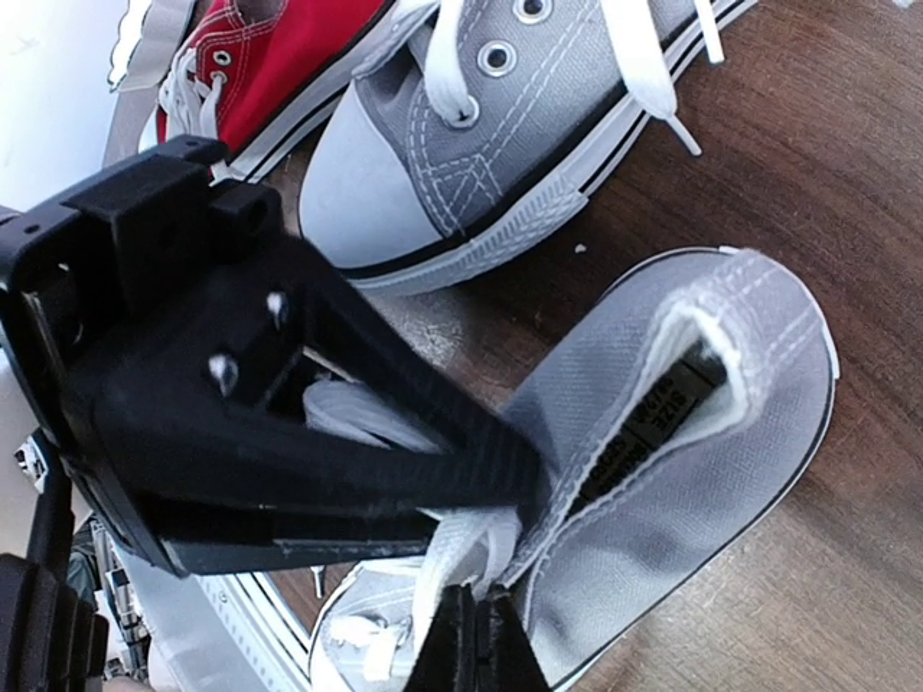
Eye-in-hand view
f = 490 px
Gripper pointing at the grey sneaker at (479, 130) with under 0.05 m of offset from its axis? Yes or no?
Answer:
no
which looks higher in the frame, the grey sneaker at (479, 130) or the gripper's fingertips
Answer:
In the frame, the grey sneaker at (479, 130) appears higher than the gripper's fingertips.
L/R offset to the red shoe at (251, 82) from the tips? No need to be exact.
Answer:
For the red shoe at (251, 82): 10 cm to the left.
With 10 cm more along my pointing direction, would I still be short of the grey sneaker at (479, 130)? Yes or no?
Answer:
no
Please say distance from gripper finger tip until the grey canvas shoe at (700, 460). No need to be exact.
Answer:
roughly 6 cm
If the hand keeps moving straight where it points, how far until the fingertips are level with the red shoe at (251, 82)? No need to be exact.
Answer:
16 cm from the fingertips.
